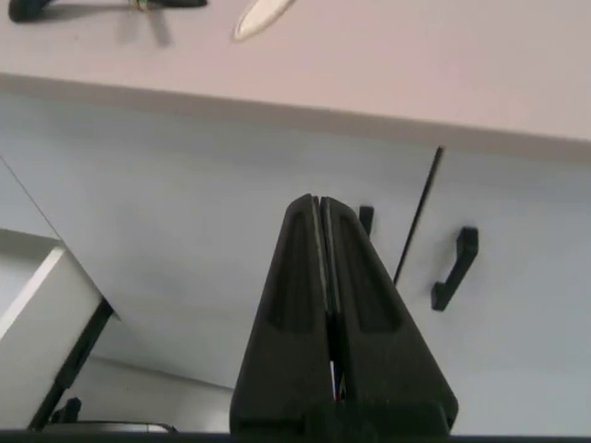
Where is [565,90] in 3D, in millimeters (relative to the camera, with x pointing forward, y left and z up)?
(255, -170, 82)

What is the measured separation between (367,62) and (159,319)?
0.478 m

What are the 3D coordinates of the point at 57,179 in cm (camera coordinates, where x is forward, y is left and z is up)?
(36.1, 21.5, 3.9)

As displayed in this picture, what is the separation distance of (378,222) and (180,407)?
2.456 ft

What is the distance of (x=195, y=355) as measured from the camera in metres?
0.700

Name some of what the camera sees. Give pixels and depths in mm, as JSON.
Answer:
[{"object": "cabinet doors", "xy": [536, 246], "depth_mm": 314}]

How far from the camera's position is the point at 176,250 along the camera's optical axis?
1.385 feet

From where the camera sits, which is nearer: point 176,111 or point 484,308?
point 176,111

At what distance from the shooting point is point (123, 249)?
448 mm

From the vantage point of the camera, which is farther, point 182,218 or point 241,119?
point 182,218

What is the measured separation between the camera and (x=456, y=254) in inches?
13.50

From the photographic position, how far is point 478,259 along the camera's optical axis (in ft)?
1.113

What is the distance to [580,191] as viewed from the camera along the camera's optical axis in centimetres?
26.3

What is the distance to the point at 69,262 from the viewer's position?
1.765 feet

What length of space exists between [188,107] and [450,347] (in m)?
0.410

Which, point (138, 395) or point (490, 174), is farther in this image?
point (138, 395)

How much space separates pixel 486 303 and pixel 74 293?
0.528 metres

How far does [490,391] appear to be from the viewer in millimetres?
578
